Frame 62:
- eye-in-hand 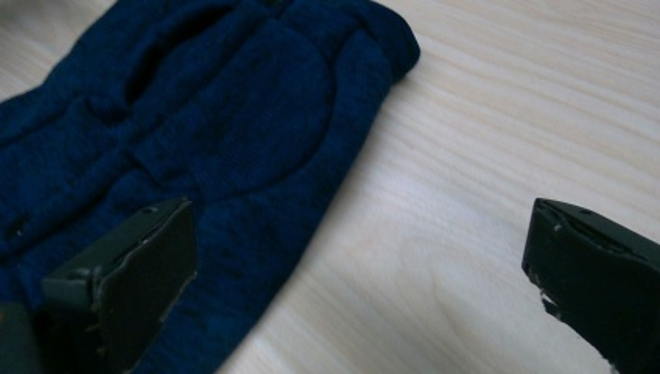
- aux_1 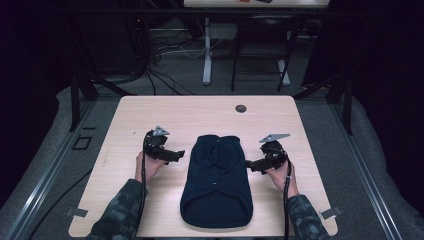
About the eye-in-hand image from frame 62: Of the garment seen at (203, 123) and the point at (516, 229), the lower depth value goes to the point at (516, 229).
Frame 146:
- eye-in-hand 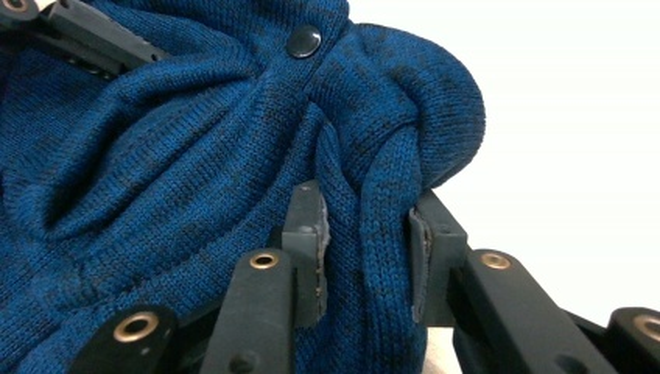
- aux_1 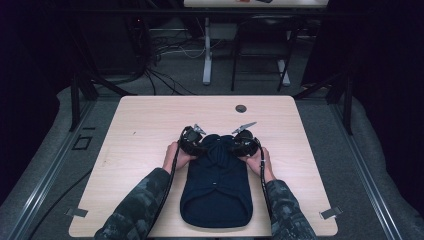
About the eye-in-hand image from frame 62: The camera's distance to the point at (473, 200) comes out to 15.2 centimeters.
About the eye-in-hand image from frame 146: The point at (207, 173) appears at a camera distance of 9.2 centimeters.
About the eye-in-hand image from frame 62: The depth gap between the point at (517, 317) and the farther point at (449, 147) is 3.4 centimeters.
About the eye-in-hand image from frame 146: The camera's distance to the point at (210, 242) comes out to 9.0 centimeters.
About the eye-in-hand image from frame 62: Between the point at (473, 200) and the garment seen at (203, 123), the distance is 13.3 centimeters.
